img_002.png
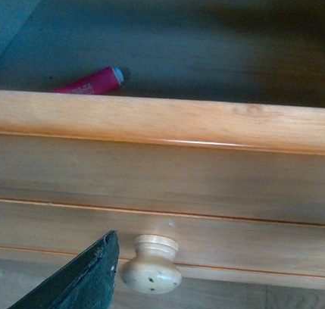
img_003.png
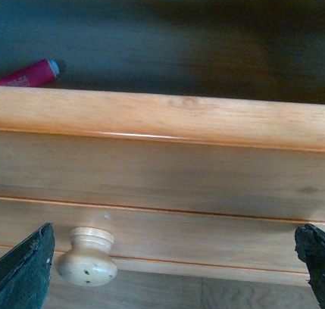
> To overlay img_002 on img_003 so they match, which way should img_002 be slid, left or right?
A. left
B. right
A. left
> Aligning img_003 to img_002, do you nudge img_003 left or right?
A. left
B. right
B. right
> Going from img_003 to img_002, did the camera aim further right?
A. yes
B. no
B. no
